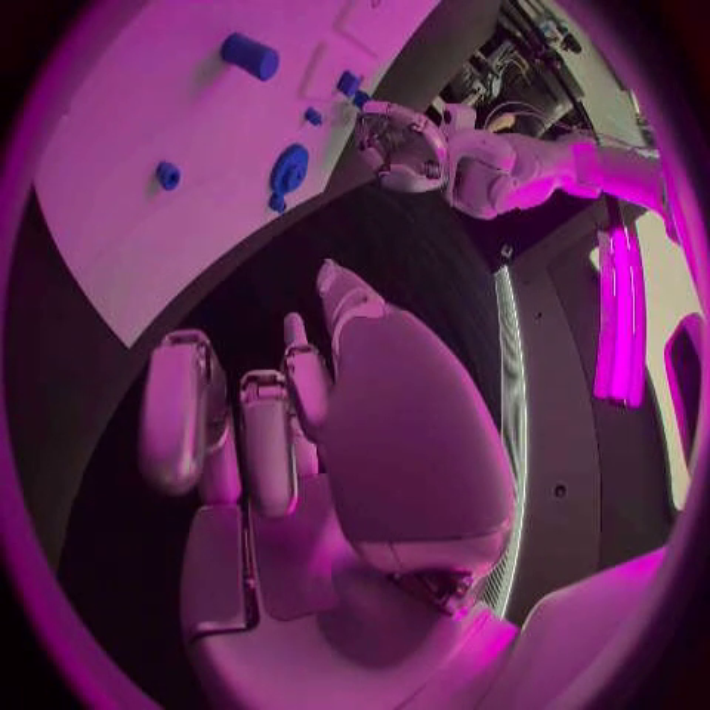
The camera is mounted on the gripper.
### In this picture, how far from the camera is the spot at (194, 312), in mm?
239 millimetres

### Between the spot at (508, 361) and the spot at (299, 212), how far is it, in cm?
187.6 centimetres

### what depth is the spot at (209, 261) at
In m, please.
0.198 metres

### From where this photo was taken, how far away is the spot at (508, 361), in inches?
56.8 inches

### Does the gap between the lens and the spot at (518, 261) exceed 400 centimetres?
No

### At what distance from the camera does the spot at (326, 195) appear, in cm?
40.0 centimetres

